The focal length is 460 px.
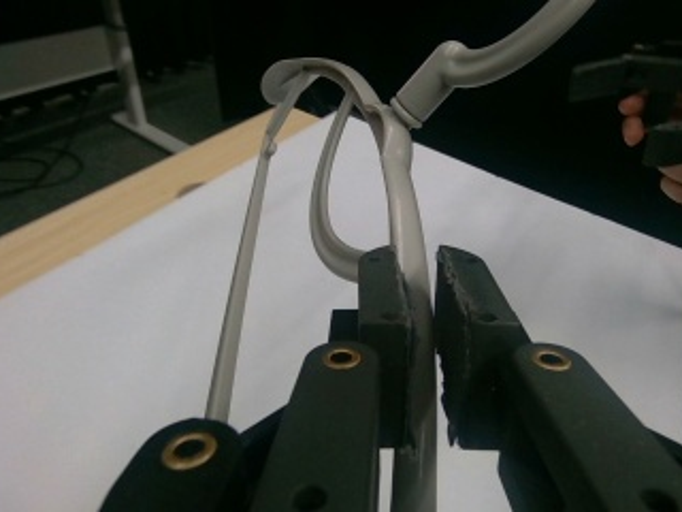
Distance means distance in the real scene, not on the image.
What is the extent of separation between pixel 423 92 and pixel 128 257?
0.359 metres

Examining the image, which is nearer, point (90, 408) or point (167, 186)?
point (90, 408)

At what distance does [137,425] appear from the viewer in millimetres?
319

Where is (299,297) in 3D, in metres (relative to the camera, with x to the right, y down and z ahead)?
(-0.036, 0.037, 0.411)

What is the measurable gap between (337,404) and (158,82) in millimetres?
2474

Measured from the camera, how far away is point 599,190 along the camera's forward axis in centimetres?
86.6

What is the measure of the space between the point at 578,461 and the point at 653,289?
500mm

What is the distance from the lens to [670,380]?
374 mm

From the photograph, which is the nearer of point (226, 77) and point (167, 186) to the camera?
point (167, 186)

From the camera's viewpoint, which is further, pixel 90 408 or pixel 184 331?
pixel 184 331

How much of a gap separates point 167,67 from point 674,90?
243.0 cm

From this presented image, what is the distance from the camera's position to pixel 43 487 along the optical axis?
288 mm

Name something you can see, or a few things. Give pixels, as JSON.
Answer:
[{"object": "hanger", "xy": [352, 161]}]

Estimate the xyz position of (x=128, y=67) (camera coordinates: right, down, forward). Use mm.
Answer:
(-763, -683, 1730)

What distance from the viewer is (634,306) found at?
434 mm

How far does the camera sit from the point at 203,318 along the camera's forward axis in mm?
388

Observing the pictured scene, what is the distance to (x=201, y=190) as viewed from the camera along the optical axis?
1.671ft

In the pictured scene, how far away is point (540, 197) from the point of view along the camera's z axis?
557 millimetres
